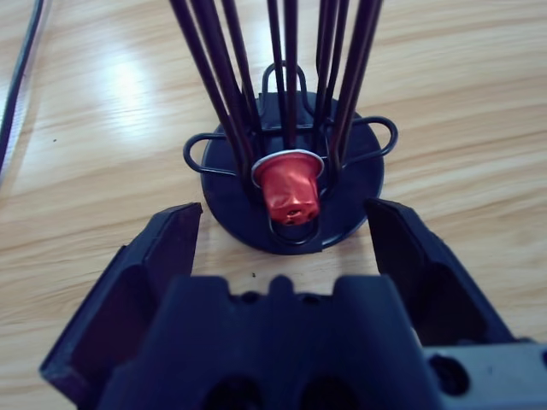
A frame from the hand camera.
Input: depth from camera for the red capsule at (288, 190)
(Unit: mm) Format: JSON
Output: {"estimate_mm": 112}
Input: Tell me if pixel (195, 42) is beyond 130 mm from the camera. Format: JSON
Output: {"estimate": false}
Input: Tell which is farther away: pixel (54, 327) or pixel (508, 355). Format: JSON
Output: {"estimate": "pixel (54, 327)"}
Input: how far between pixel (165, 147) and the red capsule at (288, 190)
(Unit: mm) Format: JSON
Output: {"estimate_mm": 108}
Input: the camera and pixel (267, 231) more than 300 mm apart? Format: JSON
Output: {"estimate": false}
